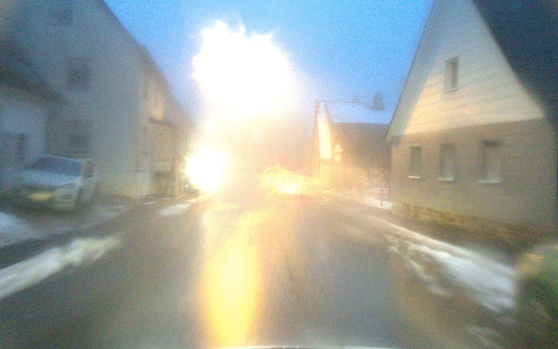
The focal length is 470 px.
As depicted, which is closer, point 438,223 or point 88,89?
point 438,223

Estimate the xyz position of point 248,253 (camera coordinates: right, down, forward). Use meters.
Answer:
(-0.64, 1.45, 8.72)

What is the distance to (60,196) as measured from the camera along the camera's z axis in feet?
45.1

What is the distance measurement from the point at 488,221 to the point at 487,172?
1165 millimetres

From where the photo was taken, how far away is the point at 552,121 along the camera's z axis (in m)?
9.44

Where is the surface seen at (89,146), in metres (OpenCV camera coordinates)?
(-8.82, -1.10, 21.33)

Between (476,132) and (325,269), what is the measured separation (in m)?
6.56

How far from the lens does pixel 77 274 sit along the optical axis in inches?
265

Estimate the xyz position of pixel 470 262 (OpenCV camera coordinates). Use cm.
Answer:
(327, 151, 821)

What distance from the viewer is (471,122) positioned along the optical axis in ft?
40.2

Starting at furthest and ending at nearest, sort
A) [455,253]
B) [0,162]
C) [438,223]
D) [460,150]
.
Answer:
[0,162] > [438,223] > [460,150] > [455,253]

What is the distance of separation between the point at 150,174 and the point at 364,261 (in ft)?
61.9

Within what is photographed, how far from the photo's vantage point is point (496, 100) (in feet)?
37.1

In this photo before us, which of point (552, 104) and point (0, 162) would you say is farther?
point (0, 162)

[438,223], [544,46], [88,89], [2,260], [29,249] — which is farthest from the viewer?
[88,89]

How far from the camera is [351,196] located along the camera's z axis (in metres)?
29.2

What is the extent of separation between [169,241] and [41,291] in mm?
4259

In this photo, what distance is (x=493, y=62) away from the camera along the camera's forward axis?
1142 cm

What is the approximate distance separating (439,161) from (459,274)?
7017 millimetres

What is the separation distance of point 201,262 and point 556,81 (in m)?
8.25

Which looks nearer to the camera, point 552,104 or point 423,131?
point 552,104

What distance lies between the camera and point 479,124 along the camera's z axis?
12.0 m

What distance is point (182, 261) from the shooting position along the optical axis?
7678mm
